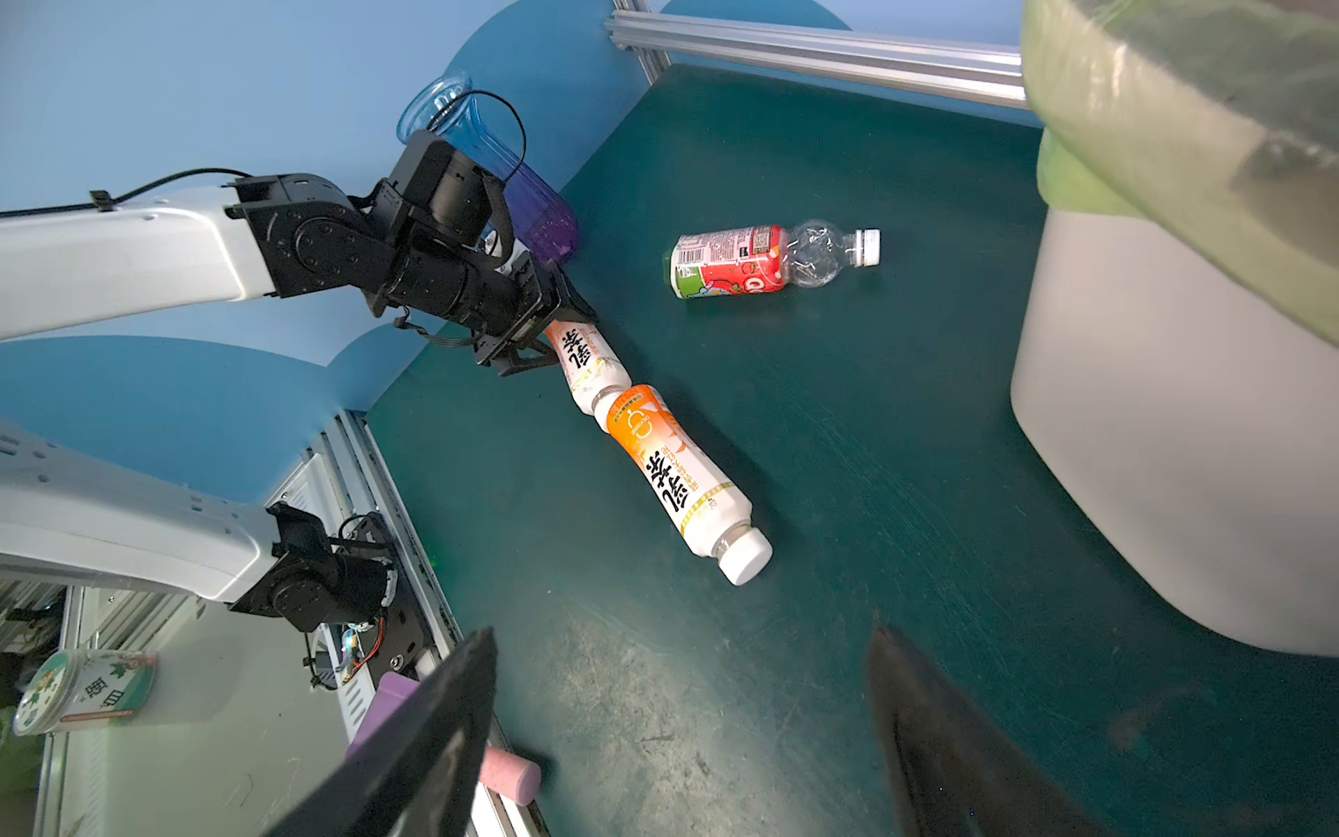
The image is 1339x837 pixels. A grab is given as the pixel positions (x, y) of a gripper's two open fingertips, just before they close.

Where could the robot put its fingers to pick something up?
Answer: [[514, 809], [529, 737]]

